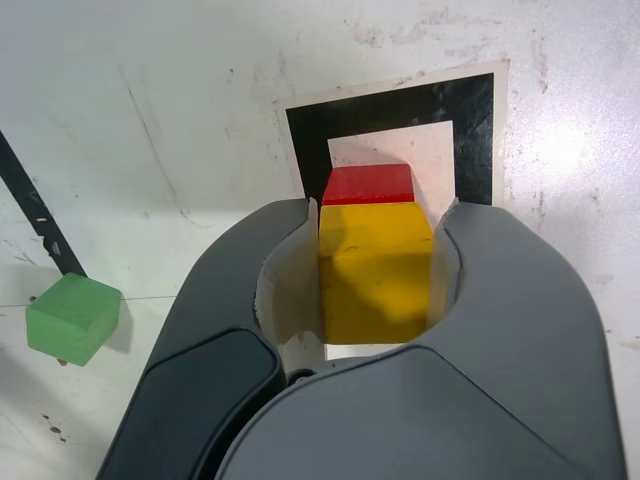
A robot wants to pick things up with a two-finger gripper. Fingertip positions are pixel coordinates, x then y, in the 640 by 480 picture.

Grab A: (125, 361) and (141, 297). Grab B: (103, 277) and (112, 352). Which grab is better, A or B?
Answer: B

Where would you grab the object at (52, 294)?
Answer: [[98, 269], [103, 354]]

